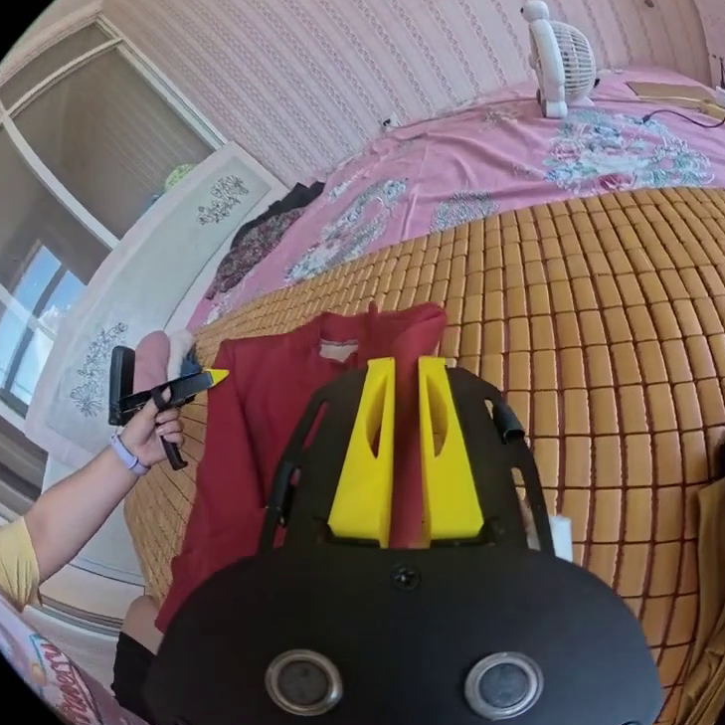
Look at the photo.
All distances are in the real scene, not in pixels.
The segment joining the point at (480, 208) and the point at (185, 474) has a length of 27.9 inches.
The camera is separated from the point at (480, 208) by 13.6 inches.
Measured from the camera, the point at (412, 199) is 18.9 inches away.
The point at (632, 290) has a depth from the camera of 6.4 inches.
The image puts the point at (362, 132) at a depth of 43.7 inches.
Measured point to point, the point at (337, 283) and the point at (244, 230) are 38.4 inches apart.
